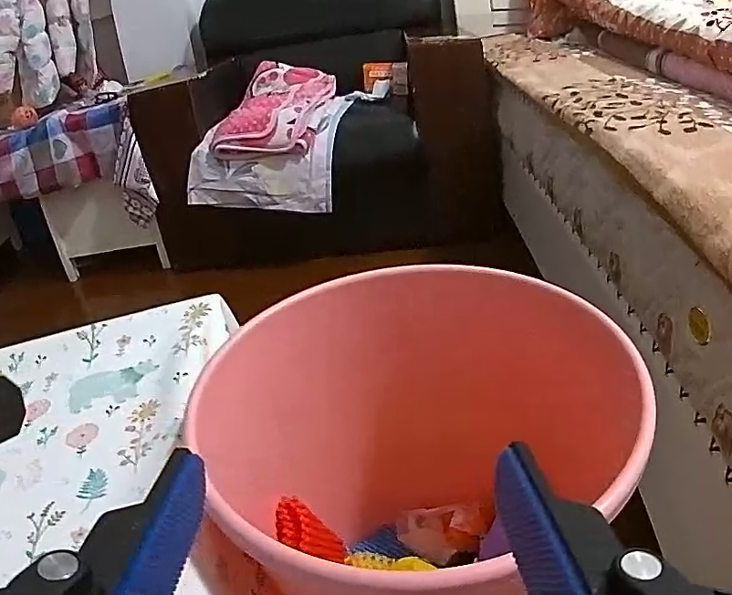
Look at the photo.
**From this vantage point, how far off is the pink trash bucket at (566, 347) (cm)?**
Approximately 30.5 cm.

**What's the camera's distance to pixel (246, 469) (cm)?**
About 29.1 cm.

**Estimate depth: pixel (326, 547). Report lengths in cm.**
35.5 cm, roughly.

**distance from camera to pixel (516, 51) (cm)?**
The depth is 132.7 cm.

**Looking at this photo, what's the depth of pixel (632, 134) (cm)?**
Roughly 64.2 cm.

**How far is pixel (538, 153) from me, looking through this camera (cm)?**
Its depth is about 101.6 cm.

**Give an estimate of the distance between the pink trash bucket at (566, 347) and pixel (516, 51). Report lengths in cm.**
The distance is about 125.2 cm.

